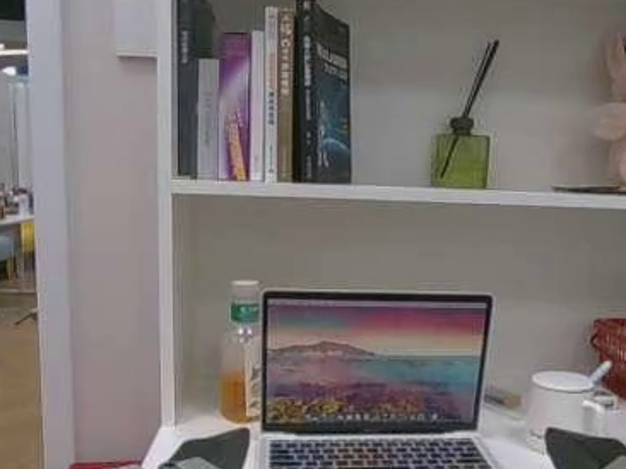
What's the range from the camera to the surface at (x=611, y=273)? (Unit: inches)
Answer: Depth: 47.1 inches.
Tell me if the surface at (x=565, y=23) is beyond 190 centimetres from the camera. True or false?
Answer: false
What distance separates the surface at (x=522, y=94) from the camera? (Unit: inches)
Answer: About 45.7 inches.
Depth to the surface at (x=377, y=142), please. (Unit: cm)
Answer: Roughly 115.7 centimetres.
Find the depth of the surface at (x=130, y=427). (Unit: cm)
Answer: 119.7 centimetres or so.
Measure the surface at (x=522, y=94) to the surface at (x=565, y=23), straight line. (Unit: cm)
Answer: My estimate is 14.0 centimetres.
